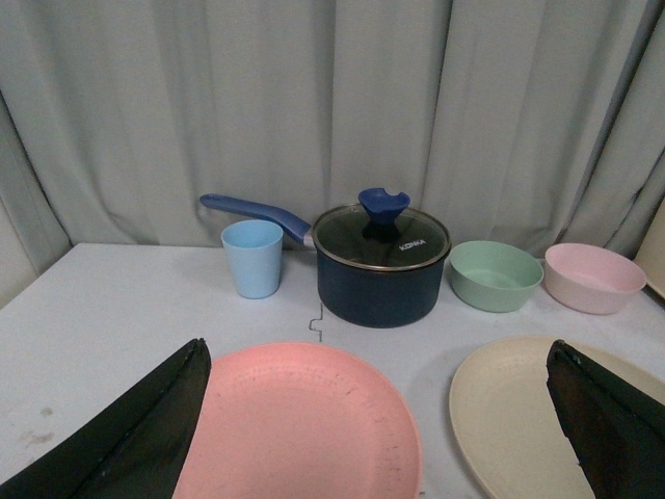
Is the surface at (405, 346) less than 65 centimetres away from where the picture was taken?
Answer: yes
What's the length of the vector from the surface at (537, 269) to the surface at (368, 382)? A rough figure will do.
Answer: approximately 30 centimetres
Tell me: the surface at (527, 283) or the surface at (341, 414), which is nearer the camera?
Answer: the surface at (341, 414)
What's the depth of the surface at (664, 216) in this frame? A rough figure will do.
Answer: approximately 56 centimetres
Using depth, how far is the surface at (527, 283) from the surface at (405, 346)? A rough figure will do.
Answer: approximately 20 centimetres
